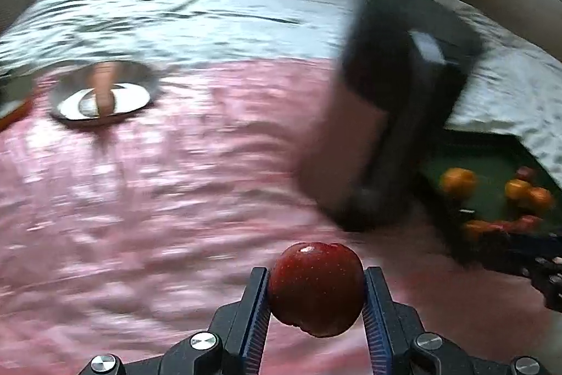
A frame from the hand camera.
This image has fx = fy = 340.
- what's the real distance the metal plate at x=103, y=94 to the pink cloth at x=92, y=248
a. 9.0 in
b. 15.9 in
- a.
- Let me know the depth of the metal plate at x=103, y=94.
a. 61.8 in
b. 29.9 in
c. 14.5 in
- c.
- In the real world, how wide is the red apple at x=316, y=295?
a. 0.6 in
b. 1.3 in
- b.
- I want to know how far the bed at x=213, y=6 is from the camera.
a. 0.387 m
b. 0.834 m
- b.
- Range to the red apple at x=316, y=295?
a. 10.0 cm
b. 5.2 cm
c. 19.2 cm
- a.
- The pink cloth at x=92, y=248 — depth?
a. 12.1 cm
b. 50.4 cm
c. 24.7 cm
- c.
